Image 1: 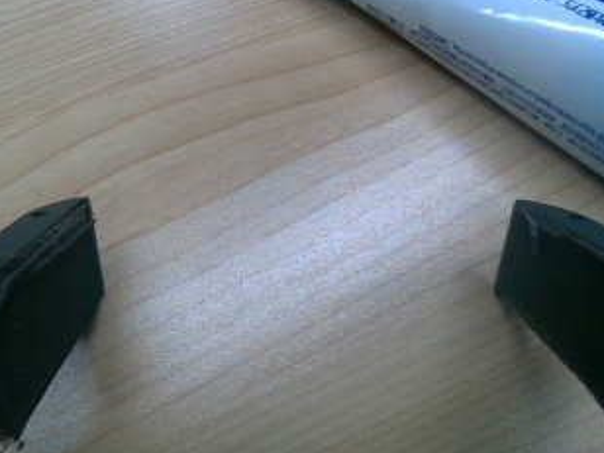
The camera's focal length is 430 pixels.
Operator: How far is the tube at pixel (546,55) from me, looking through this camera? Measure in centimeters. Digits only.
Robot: 10.3
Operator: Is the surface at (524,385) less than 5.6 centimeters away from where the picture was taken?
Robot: Nope.
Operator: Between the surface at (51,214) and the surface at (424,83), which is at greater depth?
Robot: surface at (424,83)
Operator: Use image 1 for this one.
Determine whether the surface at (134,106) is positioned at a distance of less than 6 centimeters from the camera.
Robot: Nope.
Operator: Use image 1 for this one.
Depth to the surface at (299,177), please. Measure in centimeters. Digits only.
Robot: 11.1
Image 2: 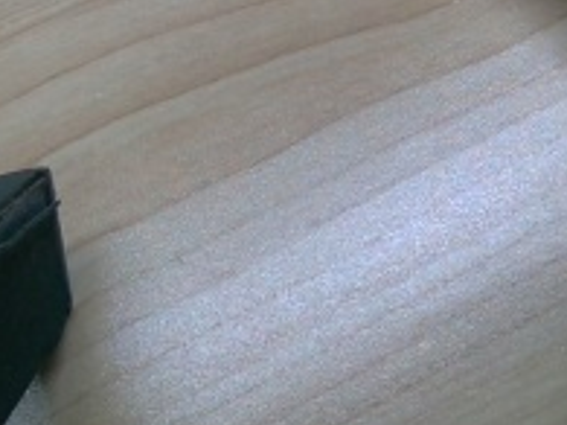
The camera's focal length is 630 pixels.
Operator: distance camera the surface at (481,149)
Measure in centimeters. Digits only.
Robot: 10.8
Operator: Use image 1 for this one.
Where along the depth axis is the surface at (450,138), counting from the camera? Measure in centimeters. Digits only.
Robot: 11.9
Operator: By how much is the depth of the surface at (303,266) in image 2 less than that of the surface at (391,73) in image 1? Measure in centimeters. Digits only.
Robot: 2.5
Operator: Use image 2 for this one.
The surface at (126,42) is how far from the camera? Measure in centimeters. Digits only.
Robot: 11.9
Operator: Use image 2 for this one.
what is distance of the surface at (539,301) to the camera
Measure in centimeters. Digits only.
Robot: 9.8
